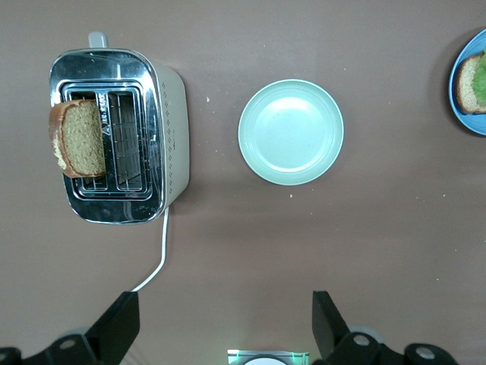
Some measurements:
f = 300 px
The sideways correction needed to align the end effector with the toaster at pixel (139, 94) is 13.4 centimetres to the left.
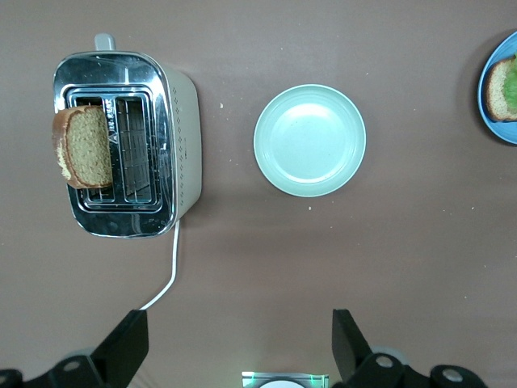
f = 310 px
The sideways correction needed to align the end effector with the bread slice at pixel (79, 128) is 21.4 centimetres to the left.
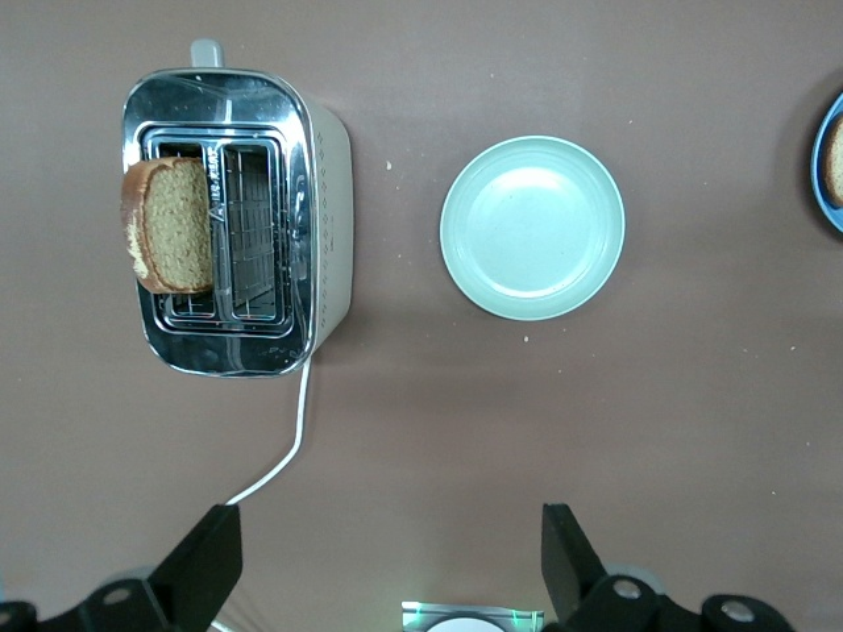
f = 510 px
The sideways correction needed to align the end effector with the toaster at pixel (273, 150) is 10.7 centimetres to the left.
